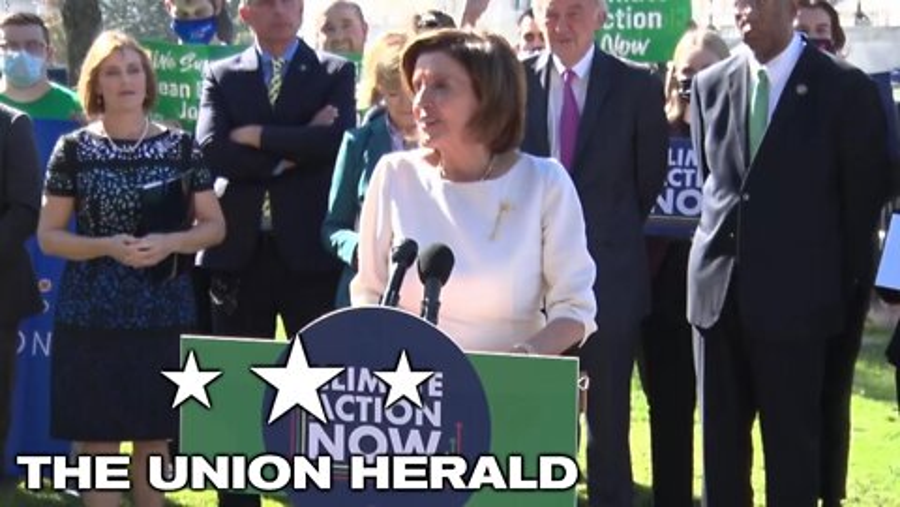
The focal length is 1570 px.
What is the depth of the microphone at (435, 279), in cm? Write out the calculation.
Edge pixels: (442, 243), (421, 316)
Actual size across the line of sight ≈ 15.8 cm
Size in pixels = √((442 - 421)² + (316 - 243)²) = 76 px
Depth = focal length × actual size / size in pixels = 1570 × 15.8 / 76 = 326.4 cm
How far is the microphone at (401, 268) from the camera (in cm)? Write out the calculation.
Edge pixels: (410, 238), (383, 305)
Actual size across the line of sight ≈ 14.9 cm
Size in pixels = √((410 - 383)² + (305 - 238)²) = 72 px
Depth = focal length × actual size / size in pixels = 1570 × 14.9 / 72 = 324.9 cm
